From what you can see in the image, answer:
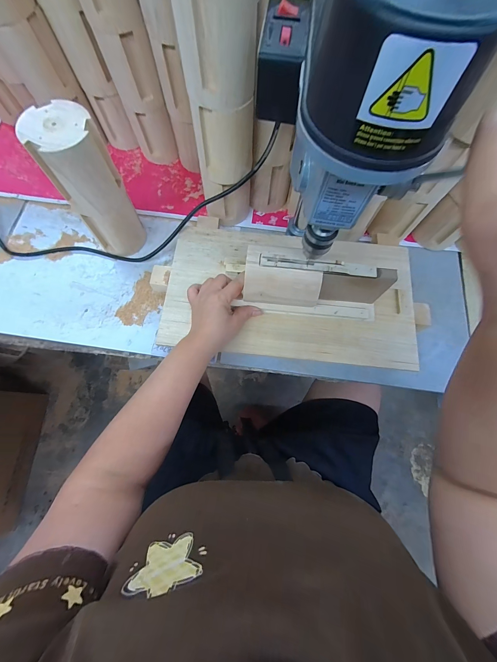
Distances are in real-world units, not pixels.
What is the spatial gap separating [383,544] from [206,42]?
470 millimetres

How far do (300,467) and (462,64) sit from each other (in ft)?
1.401

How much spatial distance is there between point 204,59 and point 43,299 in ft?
1.330

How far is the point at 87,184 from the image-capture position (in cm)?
33.1

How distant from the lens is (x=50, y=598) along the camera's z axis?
0.562ft

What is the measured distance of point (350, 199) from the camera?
21.5cm

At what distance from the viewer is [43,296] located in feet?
1.453

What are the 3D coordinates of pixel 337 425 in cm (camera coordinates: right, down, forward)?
(16.2, 17.1, 48.4)

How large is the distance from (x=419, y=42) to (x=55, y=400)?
131.1 cm

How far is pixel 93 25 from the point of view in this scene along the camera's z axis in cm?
35.3

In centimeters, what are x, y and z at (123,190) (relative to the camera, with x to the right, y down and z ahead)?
(-17.9, -20.2, 38.3)

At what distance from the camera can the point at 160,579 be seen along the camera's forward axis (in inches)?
6.76

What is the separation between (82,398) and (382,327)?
1.087 m

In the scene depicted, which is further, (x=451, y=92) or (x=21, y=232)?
(x=21, y=232)

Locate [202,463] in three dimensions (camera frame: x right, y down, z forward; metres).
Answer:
(-0.075, 0.218, 0.440)

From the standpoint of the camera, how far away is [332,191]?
0.690 feet

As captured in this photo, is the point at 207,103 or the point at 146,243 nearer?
the point at 207,103

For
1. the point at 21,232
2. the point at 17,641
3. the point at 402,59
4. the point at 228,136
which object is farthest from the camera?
the point at 21,232

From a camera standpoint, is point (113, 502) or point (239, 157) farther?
point (239, 157)

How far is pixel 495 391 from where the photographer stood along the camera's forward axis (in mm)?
188

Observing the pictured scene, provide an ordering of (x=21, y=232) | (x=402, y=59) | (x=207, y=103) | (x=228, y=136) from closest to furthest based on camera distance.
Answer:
(x=402, y=59), (x=207, y=103), (x=228, y=136), (x=21, y=232)

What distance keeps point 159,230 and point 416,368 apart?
0.486 metres

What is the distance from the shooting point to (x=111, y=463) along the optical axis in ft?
0.869
